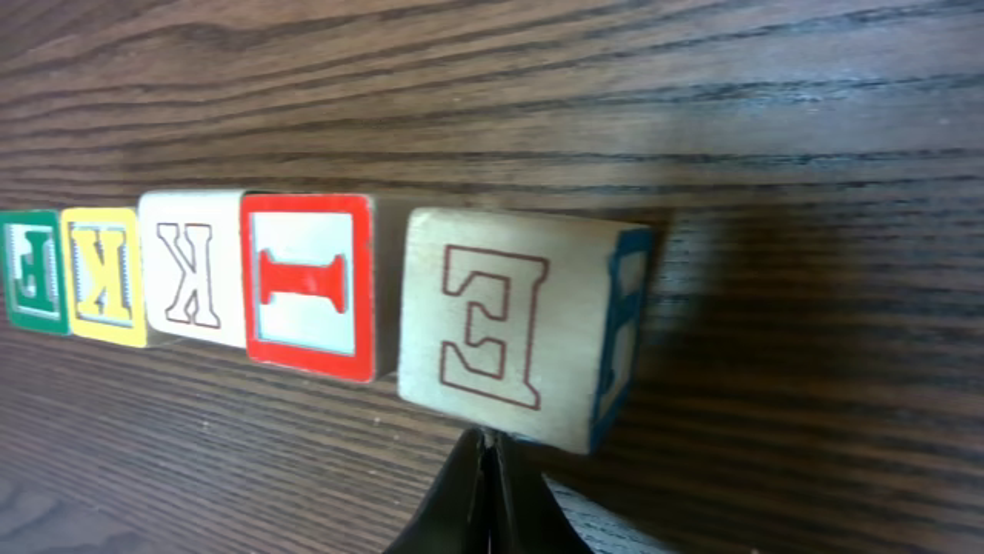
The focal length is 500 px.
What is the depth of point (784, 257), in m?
0.079
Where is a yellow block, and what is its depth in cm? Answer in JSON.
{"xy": [105, 276], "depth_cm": 10.7}
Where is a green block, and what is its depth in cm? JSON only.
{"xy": [31, 273], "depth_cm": 12.1}
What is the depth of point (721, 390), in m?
0.085
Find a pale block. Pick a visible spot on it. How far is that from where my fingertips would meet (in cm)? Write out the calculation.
Where the fingertips would meet: at (486, 458), depth ≈ 9.5 cm
Pale block: at (500, 333), depth ≈ 6.8 cm
Forward = object depth - fingertip depth = 6.8 - 9.5 = -2.7 cm
Right of the fingertips ≈ 0.2 cm
Down from the fingertips ≈ -2.7 cm
Distance = √(forward² + right² + down²) = √((-2.7)² + 0.2² + (-2.7)²) = 3.8 cm
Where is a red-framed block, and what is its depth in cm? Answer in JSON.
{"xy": [308, 285], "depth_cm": 8.2}
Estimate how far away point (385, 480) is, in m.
0.118
